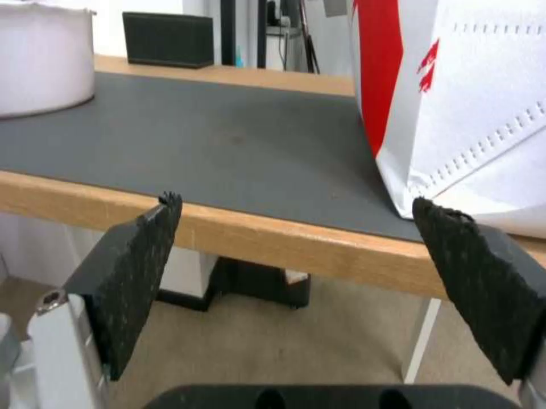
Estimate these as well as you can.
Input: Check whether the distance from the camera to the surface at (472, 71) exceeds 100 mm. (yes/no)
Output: yes
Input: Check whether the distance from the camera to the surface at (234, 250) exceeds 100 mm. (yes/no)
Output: yes
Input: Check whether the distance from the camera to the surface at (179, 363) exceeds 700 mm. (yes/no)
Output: yes
